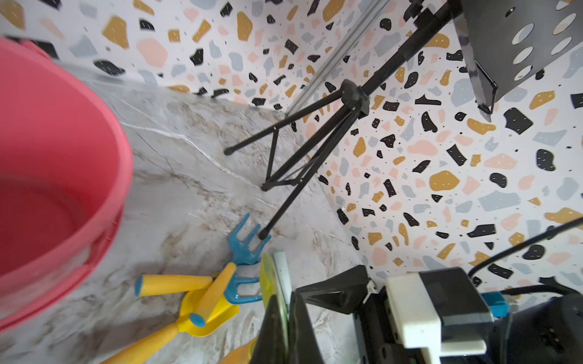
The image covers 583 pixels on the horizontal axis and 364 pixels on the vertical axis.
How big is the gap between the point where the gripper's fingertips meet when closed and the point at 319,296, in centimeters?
14.8

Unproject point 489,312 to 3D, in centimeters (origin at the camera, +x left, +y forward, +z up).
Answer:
(-10.7, 10.8, -6.1)

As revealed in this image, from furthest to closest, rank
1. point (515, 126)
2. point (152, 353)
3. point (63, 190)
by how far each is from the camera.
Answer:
1. point (515, 126)
2. point (63, 190)
3. point (152, 353)

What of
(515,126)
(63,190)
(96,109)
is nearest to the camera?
(96,109)

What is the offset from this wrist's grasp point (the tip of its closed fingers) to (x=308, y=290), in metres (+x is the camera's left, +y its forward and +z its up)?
(-0.022, 0.120, -0.049)

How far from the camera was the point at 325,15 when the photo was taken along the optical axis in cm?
54.1

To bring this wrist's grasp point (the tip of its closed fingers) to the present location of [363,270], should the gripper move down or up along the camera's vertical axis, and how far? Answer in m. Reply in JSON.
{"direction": "down", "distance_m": 0.030}

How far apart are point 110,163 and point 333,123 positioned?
321mm

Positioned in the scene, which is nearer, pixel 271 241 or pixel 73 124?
pixel 73 124

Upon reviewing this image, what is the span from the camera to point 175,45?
437 millimetres

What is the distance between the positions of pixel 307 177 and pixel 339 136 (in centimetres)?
9.0

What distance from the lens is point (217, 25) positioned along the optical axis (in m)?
0.44

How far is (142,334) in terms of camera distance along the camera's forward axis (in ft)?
0.90

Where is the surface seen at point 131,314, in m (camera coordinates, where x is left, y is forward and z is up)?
(0.211, 0.274, -0.157)

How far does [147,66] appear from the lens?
0.45 meters

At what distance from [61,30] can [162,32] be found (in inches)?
5.84

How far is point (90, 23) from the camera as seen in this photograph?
1.137 ft

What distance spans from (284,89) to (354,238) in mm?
559

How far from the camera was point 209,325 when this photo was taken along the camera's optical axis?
1.050 feet

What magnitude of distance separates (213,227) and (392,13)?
2.320ft

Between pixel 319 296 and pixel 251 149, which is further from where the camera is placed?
pixel 251 149

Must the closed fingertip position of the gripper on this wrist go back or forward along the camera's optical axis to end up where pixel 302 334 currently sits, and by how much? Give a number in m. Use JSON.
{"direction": "back", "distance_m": 0.027}

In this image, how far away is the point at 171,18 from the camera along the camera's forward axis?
39.4 cm

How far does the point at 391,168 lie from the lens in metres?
0.64

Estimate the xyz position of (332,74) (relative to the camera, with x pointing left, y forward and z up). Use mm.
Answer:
(-153, 710, 376)

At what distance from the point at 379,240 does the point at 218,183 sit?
1.811ft

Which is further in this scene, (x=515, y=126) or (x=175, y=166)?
(x=515, y=126)
